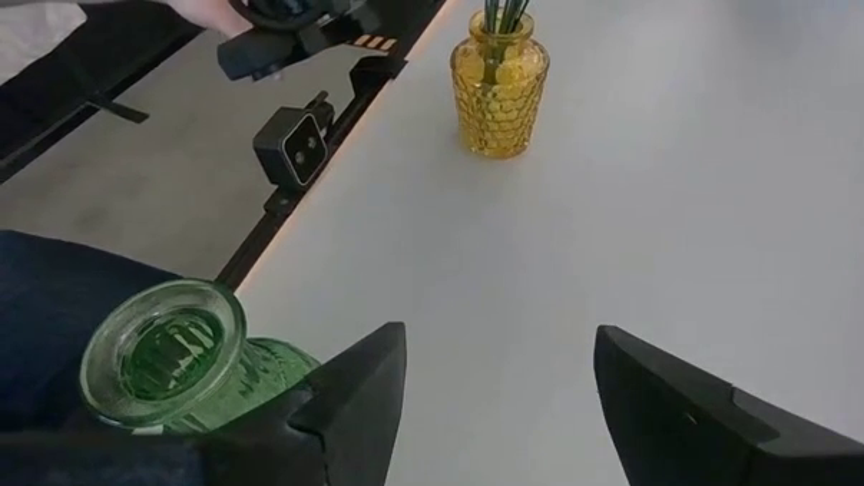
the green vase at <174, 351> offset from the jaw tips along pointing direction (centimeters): 3.8
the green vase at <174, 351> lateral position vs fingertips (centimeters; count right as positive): -10.7
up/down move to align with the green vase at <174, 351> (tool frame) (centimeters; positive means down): 2.7
